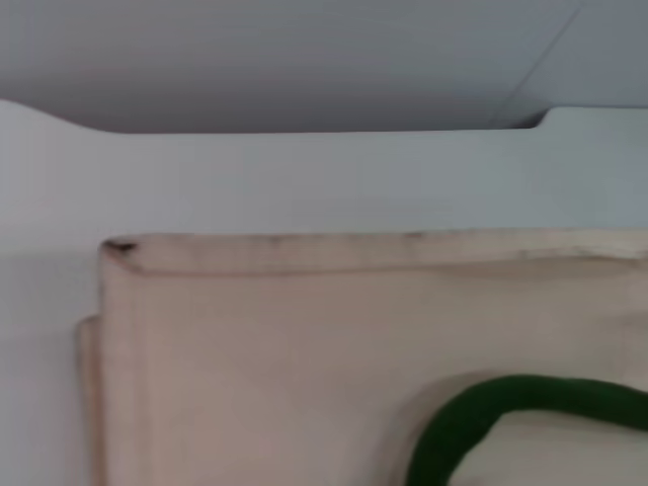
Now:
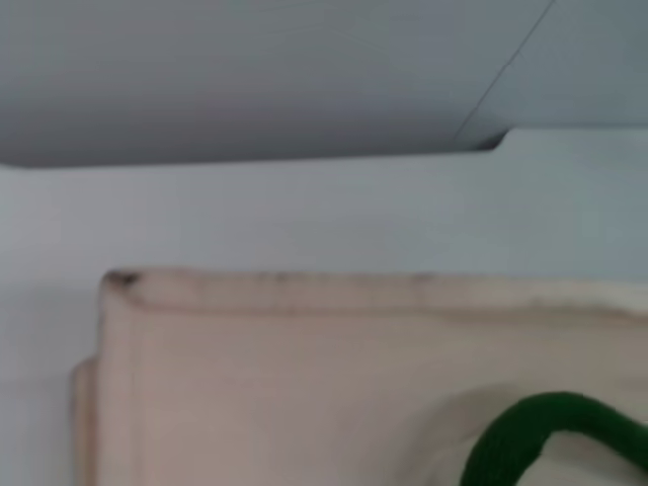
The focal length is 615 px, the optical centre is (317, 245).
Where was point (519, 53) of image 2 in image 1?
[565, 33]
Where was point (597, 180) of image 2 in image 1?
[636, 160]
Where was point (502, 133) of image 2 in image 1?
[543, 112]
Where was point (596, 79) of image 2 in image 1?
[639, 60]
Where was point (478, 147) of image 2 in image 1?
[519, 125]
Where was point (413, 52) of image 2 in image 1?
[461, 31]
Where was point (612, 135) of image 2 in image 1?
out of view
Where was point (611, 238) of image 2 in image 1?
[647, 217]
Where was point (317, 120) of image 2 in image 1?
[364, 97]
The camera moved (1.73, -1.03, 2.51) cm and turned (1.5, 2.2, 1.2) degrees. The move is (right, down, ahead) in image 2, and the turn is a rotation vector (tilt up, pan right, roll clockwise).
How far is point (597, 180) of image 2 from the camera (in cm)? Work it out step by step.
Same point in image 1: (636, 160)
Lens distortion: small
With the camera's turn undone = (636, 160) rotated by (-1.5, -2.2, -1.2) degrees = (604, 172)
Parallax in y = 172 - 180 = -8 px, too small to triangulate
Depth ≈ 56.6 cm
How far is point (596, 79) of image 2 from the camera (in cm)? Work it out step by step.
Same point in image 1: (639, 60)
Lens distortion: small
With the camera's turn undone = (639, 60) rotated by (-1.5, -2.2, -1.2) degrees = (604, 74)
Parallax in x = 604 - 596 = 8 px, too small to triangulate
Depth ≈ 50.6 cm
